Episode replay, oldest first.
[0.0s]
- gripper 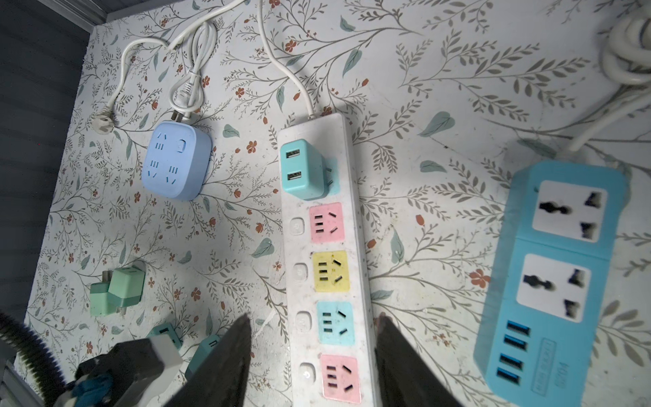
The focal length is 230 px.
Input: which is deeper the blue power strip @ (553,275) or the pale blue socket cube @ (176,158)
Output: the pale blue socket cube
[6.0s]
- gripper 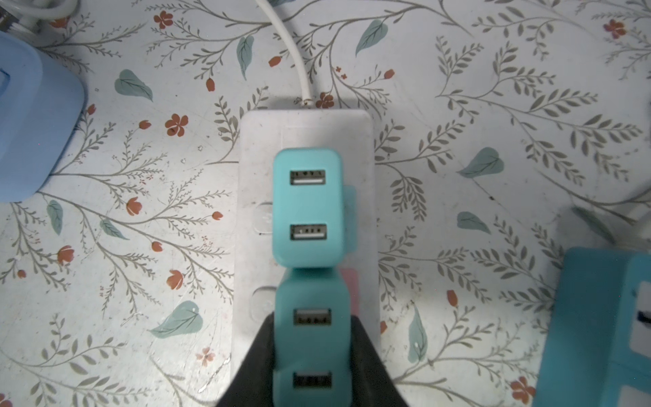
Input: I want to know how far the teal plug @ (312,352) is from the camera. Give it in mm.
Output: 74 mm
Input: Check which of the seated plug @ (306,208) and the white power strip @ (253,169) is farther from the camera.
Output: the white power strip
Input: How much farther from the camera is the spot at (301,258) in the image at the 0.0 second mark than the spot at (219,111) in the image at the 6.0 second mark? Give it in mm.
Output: 59 mm
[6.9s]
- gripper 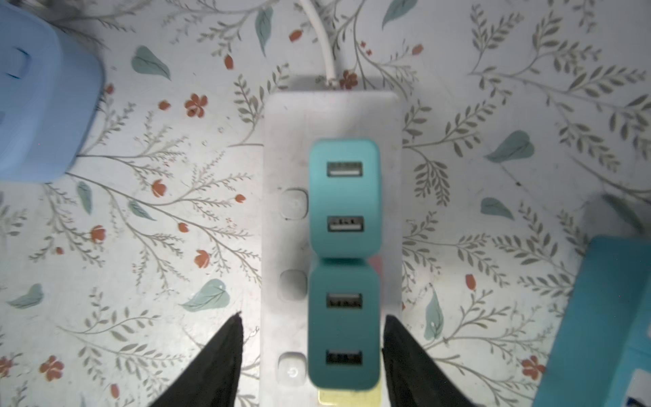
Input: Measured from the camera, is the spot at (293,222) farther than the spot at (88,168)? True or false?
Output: false
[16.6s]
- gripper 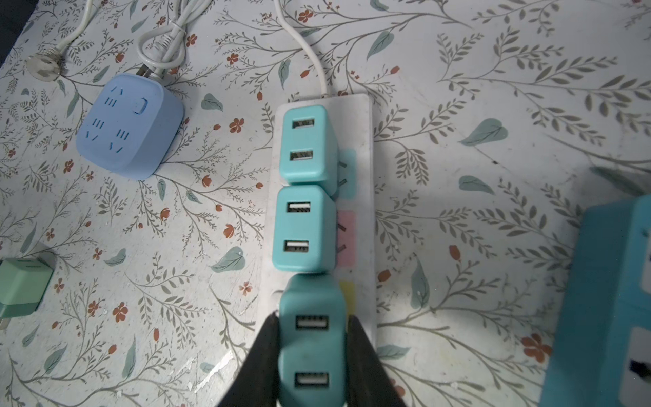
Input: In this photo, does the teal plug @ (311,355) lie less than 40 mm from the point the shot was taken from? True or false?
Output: false
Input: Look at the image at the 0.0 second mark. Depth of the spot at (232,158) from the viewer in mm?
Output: 313 mm
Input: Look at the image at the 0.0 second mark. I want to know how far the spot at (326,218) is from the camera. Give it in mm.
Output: 220 mm
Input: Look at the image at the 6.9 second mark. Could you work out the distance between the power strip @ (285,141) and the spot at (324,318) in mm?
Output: 87 mm
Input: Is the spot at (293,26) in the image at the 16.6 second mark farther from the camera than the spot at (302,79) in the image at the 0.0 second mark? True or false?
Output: false
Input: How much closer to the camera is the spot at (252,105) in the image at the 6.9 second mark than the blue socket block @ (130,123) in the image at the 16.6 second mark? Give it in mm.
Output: 69 mm
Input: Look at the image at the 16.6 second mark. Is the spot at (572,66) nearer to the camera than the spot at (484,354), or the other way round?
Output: the spot at (484,354)
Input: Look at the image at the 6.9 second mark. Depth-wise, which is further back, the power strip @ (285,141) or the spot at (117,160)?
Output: the spot at (117,160)
